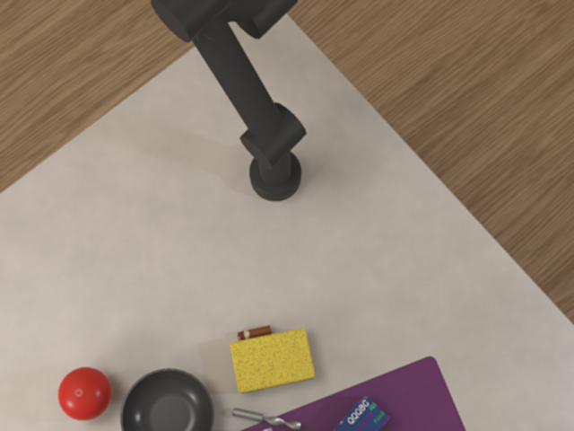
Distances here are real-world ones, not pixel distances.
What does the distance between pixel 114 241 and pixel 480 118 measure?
1.095 meters

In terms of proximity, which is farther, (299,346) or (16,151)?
(16,151)

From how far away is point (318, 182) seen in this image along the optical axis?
4.163 ft

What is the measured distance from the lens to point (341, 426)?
1.141 meters

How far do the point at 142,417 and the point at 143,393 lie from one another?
0.035 meters

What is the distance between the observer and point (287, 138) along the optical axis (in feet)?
3.487

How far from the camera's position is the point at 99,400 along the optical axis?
3.713ft

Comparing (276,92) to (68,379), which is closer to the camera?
(68,379)

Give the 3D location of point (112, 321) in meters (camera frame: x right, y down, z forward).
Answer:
(-0.261, 0.158, 1.218)

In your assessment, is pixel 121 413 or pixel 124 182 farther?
pixel 124 182

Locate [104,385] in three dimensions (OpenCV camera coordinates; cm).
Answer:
(-25.6, 23.9, 114.3)

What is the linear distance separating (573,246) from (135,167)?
113.2 centimetres

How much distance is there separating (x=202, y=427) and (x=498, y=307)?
47.1 centimetres

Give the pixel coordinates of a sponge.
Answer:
(272, 360)

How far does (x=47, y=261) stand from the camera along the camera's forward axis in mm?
1240

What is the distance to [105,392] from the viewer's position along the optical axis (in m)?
1.141

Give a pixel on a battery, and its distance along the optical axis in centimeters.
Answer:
[254,333], 119.8 centimeters

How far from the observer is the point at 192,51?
1.324 metres

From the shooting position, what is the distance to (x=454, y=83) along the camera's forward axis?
2028 mm
